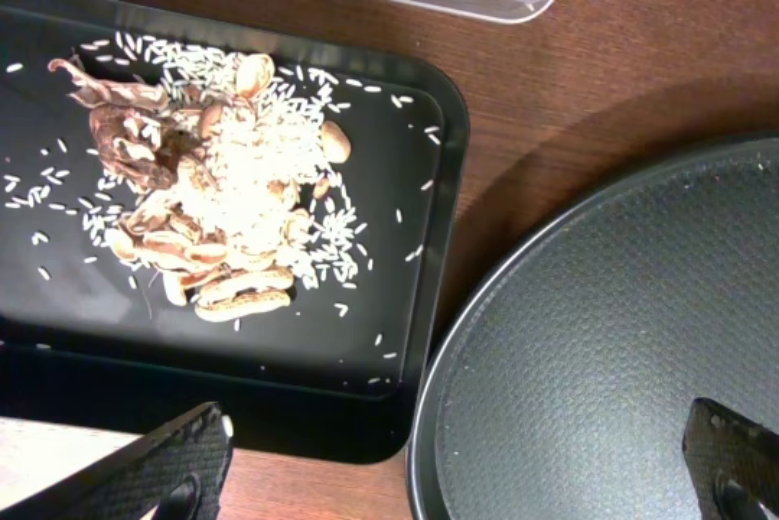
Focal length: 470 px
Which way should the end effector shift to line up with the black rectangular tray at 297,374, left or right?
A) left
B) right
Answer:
A
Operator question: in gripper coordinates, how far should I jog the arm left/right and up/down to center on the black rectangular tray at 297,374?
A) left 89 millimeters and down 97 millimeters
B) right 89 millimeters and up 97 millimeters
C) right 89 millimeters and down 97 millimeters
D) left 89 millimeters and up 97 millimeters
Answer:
A
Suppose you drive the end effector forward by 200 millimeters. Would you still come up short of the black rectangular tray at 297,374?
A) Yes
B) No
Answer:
B
